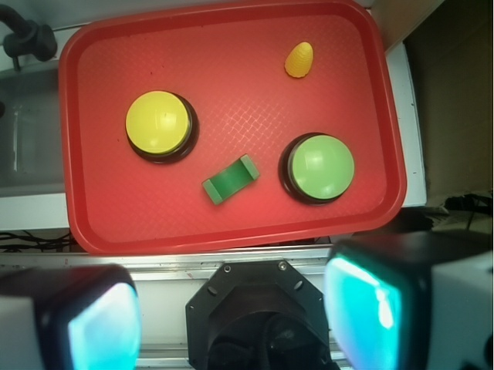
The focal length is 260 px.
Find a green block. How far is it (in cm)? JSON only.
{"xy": [229, 179], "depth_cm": 29.5}
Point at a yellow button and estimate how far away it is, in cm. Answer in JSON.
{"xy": [158, 123], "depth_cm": 27.9}
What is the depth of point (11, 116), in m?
0.32
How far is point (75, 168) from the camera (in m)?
0.30
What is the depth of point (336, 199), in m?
0.31
